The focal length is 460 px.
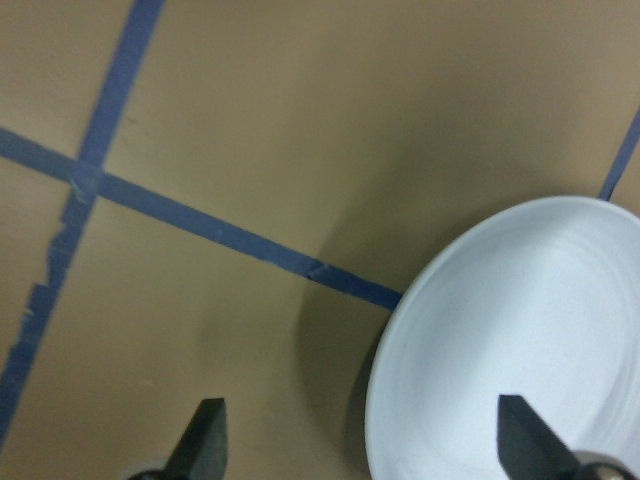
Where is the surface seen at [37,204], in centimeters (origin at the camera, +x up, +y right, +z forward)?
(1.5, -11.1, 18.0)

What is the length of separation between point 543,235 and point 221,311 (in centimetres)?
16.8

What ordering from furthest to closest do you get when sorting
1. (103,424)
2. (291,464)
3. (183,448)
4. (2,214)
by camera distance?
1. (291,464)
2. (103,424)
3. (2,214)
4. (183,448)

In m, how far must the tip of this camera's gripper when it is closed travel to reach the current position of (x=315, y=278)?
0.072

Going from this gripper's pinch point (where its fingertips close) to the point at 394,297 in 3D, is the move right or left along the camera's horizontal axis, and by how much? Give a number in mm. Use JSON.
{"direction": "right", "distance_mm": 23}

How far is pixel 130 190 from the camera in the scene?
0.188 metres

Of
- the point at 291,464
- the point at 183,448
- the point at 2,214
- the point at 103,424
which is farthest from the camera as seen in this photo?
the point at 291,464

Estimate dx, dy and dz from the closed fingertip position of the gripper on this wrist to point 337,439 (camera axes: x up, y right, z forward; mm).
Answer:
(-43, -5, 76)

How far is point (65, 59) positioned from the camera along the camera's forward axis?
0.569 feet

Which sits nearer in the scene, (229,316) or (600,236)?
(229,316)

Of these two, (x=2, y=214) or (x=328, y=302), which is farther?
(x=328, y=302)

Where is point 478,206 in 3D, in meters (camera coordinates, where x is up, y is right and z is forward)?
(0.018, 0.079, 0.236)

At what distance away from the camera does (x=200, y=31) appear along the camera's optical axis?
0.606 ft

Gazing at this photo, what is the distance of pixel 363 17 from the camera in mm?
202

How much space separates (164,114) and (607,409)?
298 millimetres

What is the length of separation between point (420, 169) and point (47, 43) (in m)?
0.163

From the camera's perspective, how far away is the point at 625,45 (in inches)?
9.63

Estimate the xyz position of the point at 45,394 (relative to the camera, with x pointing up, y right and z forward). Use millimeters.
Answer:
(-64, -116, 193)

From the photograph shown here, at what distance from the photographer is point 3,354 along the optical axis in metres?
0.186

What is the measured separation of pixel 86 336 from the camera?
19.4 centimetres

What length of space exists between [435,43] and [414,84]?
21mm

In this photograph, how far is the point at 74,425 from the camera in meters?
0.199

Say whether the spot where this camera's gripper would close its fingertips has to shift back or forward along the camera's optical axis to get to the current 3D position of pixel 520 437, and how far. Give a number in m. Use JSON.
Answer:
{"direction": "back", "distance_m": 0.032}

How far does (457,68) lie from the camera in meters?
0.219

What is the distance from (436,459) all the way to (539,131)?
0.602 ft

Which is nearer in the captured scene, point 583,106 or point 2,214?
point 2,214

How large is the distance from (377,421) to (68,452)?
5.41 inches
